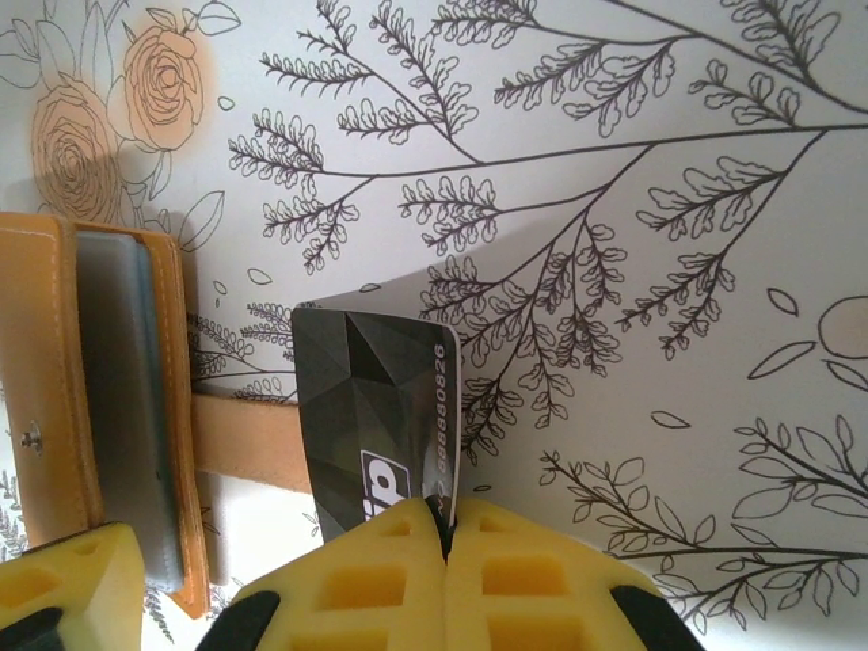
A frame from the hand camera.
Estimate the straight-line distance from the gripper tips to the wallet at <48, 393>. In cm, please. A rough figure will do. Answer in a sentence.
Right now, the wallet at <48, 393> is 9 centimetres from the gripper tips.

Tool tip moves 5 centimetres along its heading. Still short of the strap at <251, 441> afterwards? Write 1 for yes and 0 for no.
0

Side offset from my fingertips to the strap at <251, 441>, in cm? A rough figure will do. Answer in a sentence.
Compared with the fingertips, the strap at <251, 441> sits off to the side by 5 centimetres to the left.

